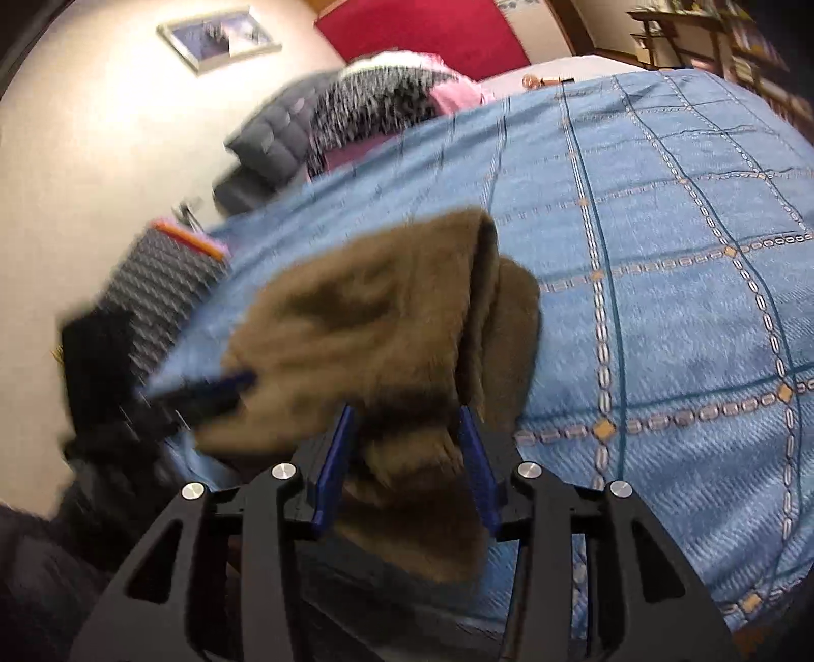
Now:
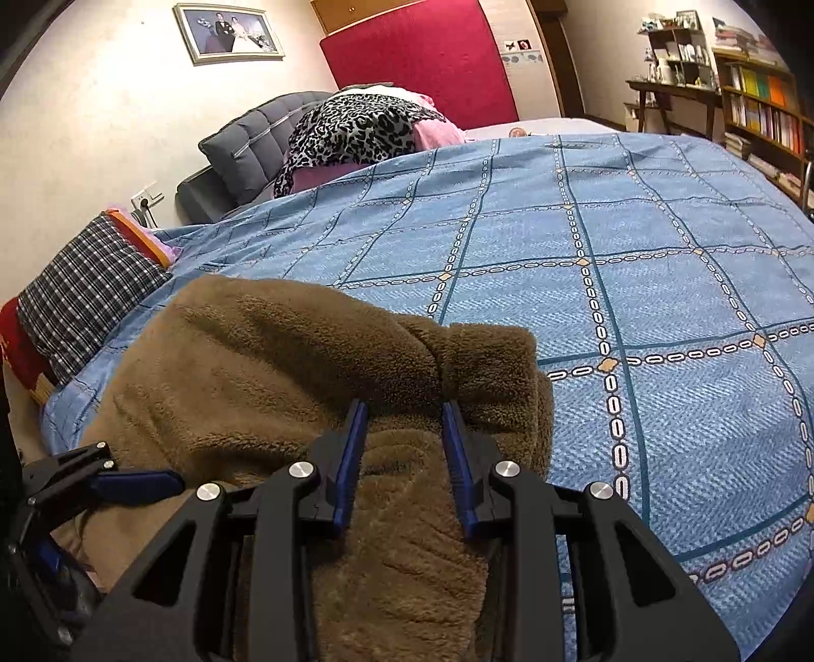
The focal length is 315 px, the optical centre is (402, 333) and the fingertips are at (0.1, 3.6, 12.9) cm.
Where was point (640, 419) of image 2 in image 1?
[617, 309]
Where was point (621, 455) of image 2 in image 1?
[602, 332]
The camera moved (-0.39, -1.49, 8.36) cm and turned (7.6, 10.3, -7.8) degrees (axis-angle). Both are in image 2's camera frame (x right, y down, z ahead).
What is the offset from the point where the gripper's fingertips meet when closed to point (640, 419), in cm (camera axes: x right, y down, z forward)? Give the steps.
In image 1: (617, 309)
Lens distortion: too large to triangulate
Depth ~ 12.0 cm
Right of the camera ~ 11.9 cm
Down from the camera ~ 4.3 cm
Offset = (right, down, depth) - fingertips = (11.9, 4.3, 12.0) - (0.1, 3.6, 12.9) = (11.8, 0.7, -0.9) cm
Between the fingers? no
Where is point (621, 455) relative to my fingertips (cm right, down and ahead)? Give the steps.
In image 1: (602, 332)
Lens distortion: too large to triangulate
Depth ~ 11.0 cm
Right of the camera ~ 10.0 cm
Down from the camera ~ 5.6 cm
Offset = (right, down, depth) - fingertips = (10.0, 5.6, 11.0) - (0.1, 3.6, 12.9) = (9.9, 2.0, -1.9) cm
Between the fingers? no
